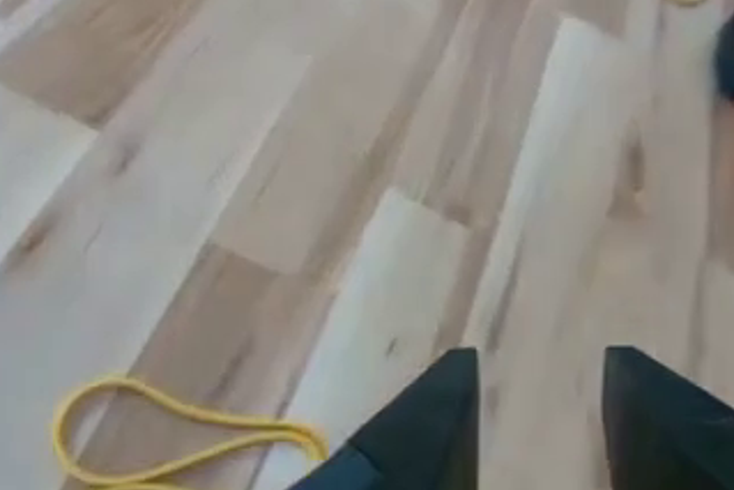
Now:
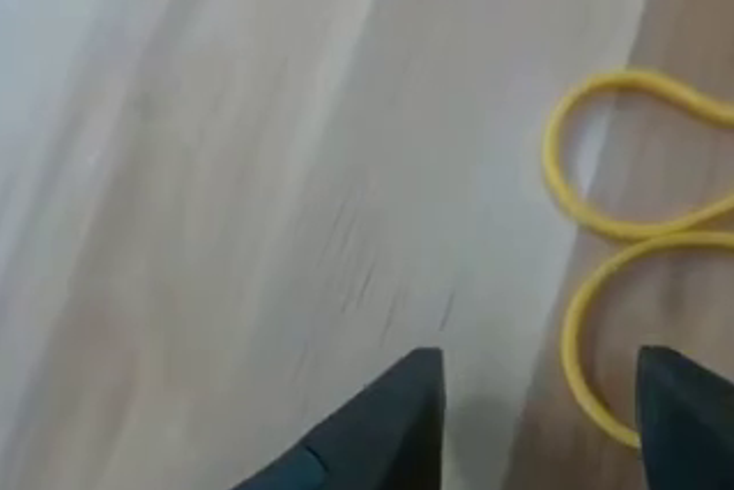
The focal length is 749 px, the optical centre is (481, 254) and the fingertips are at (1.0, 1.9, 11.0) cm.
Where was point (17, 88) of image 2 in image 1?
out of view
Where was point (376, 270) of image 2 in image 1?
out of view
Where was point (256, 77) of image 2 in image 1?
out of view
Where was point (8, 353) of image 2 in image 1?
out of view
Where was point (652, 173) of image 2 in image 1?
[126, 445]
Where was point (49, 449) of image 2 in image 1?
out of view
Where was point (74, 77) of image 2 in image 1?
out of view
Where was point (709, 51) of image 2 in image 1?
[185, 371]
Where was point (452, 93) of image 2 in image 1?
out of view
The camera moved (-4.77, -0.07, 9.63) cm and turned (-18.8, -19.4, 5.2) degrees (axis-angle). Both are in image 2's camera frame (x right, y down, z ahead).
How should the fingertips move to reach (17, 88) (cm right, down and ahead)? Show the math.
In image 1: out of view, so can't triangulate
Depth by eye ≈ 11.8 cm
Right of the camera = (x − centre x) × depth / focal length = (17 − 481) × 11.8 / 749 = -7.3 cm
Down from the camera = (y − centre y) × depth / focal length = (88 − 254) × 11.8 / 749 = -2.6 cm
Offset = (right, down, depth) − fingertips = (-7.3, -2.6, 11.8) − (1.0, 1.9, 11.0) = (-8.3, -4.5, 0.8) cm
Between the fingers? no
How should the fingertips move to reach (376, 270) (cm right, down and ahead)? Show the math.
In image 1: out of view, so can't triangulate
Depth by eye ≈ 11.8 cm
Right of the camera = (x − centre x) × depth / focal length = (376 − 481) × 11.8 / 749 = -1.7 cm
Down from the camera = (y − centre y) × depth / focal length = (270 − 254) × 11.8 / 749 = 0.3 cm
Offset = (right, down, depth) − fingertips = (-1.7, 0.3, 11.8) − (1.0, 1.9, 11.0) = (-2.7, -1.6, 0.8) cm
Between the fingers? maybe
